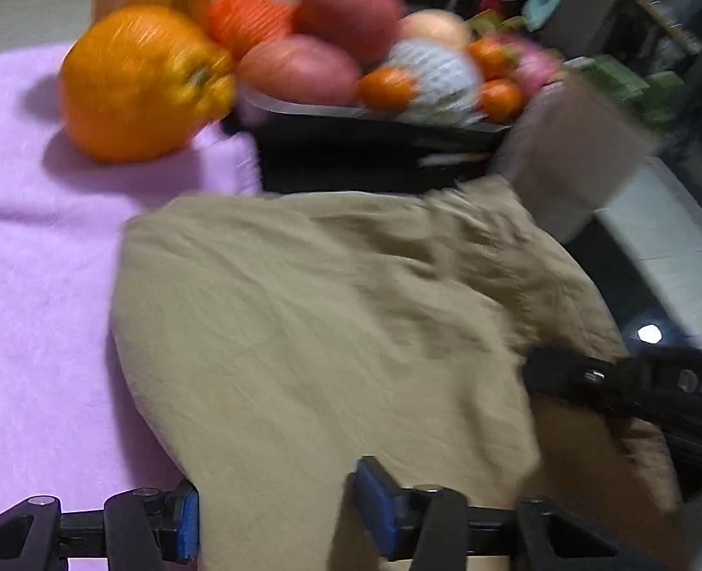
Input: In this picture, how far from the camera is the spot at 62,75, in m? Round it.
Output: 0.20 m
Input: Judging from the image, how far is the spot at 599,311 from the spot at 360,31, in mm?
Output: 233 mm
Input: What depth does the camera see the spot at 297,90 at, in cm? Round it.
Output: 28 cm
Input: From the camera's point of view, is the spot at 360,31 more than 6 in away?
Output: yep
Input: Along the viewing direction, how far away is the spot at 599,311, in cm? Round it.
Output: 21 cm
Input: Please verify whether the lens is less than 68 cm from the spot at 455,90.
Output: yep
